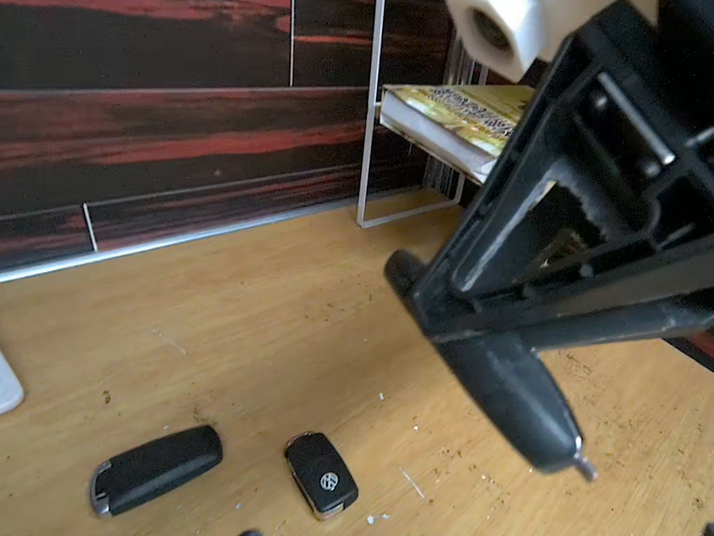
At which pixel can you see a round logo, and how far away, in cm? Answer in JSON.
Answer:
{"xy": [327, 479], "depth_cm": 33.9}

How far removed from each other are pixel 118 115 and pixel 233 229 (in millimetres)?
155

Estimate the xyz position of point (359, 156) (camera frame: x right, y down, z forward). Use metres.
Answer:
(0.013, -0.165, 0.753)

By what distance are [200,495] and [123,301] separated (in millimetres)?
226

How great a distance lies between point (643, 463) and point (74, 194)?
633 millimetres

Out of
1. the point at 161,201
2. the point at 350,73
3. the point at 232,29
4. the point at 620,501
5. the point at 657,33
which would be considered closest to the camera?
the point at 657,33

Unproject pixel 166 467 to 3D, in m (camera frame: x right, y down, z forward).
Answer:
(-0.124, 0.130, 0.349)

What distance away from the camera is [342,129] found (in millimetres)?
709

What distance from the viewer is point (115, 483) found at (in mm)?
342

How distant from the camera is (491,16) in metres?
0.142

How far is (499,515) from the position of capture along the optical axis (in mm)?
331

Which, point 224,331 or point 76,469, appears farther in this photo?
point 224,331

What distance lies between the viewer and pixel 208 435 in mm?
371

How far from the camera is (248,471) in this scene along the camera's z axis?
0.364 meters

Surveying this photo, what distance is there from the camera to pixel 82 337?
1.533 feet

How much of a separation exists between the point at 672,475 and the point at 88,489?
18.62 inches

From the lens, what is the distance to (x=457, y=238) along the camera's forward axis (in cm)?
12.2
